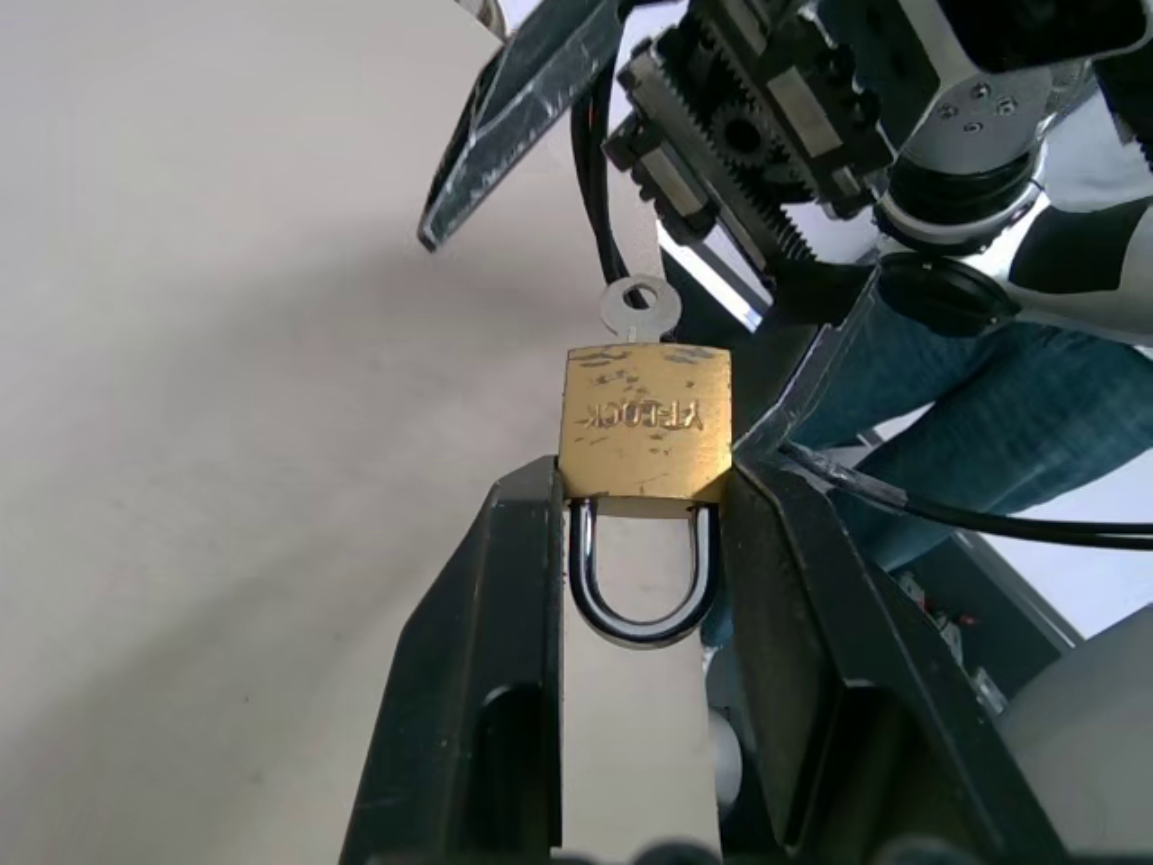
Need depth of the brass padlock from the camera. I need it in metres. Tell me briefly.
Somewhere near 0.097m.

In this image, is the brass padlock narrower than 0.045m?
yes

Give me the depth of the key. I need it in metres. Tell me briefly.
Looks like 0.115m.

